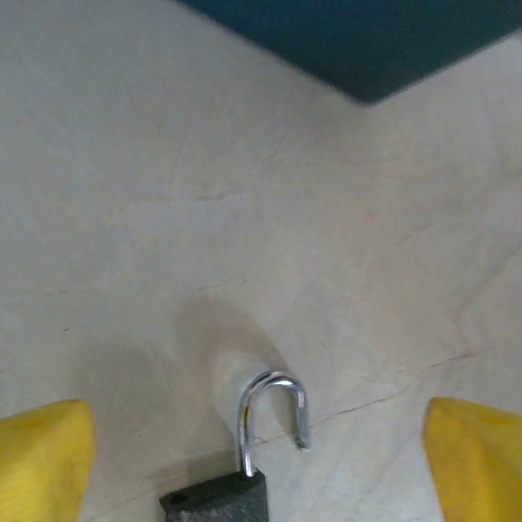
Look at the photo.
**Am I, at my fingertips, closer than 3 cm to the padlock seen at <222, 503>?**
no

